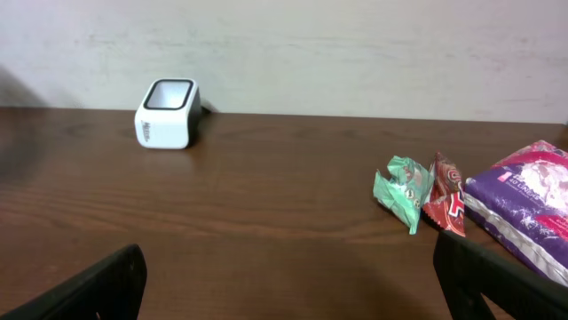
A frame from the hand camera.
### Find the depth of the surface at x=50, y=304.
about 0.061 m

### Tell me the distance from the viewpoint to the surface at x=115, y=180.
about 0.413 m

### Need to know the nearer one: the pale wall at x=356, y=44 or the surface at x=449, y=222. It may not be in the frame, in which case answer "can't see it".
the surface at x=449, y=222

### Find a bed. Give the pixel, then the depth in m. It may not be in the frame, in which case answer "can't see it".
can't see it

